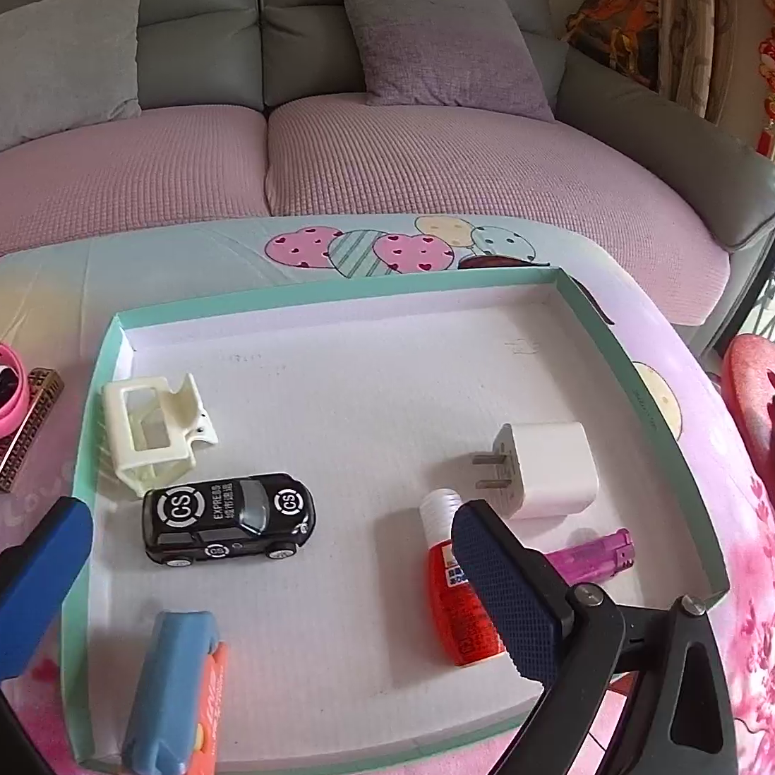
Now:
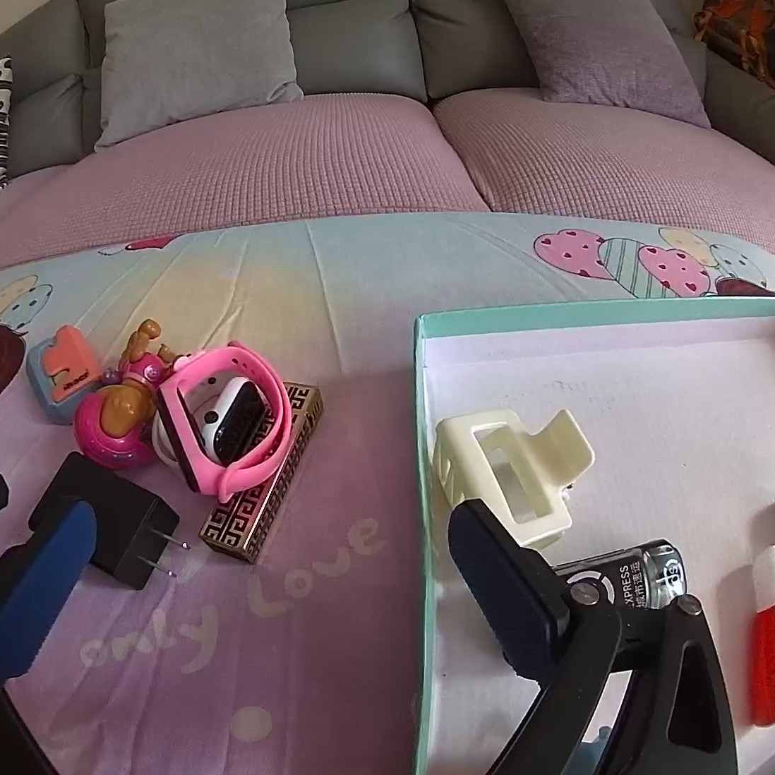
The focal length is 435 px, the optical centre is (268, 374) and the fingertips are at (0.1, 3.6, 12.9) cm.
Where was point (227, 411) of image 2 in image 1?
out of view
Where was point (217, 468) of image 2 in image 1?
out of view
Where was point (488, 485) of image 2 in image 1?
[119, 426]
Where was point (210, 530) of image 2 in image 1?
out of view
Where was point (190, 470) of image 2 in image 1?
out of view
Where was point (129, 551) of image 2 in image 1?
out of view
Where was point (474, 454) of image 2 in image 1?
[116, 406]
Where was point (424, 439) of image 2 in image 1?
[94, 398]
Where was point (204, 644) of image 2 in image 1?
out of view
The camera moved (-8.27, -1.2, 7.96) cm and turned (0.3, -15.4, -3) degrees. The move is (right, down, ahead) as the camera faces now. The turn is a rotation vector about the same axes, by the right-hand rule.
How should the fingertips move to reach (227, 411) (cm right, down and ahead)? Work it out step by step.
Match in image 1: out of view, so can't triangulate
Depth ~ 17.1 cm
Right of the camera = (x - centre x) * depth / focal length = (227 - 268) * 17.1 / 435 = -1.6 cm
Down from the camera = (y - centre y) * depth / focal length = (411 - 374) * 17.1 / 435 = 1.5 cm
Offset = (right, down, depth) - fingertips = (-1.6, 1.5, 17.1) - (0.1, 3.6, 12.9) = (-1.7, -2.1, 4.2) cm
Between the fingers? no
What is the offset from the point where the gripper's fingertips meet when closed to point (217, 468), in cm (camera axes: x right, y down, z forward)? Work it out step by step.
Match in image 1: out of view, so can't triangulate
Depth ~ 14.7 cm
Right of the camera = (x - centre x) * depth / focal length = (217 - 268) * 14.7 / 435 = -1.7 cm
Down from the camera = (y - centre y) * depth / focal length = (468 - 374) * 14.7 / 435 = 3.2 cm
Offset = (right, down, depth) - fingertips = (-1.7, 3.2, 14.7) - (0.1, 3.6, 12.9) = (-1.8, -0.4, 1.8) cm
Between the fingers? no
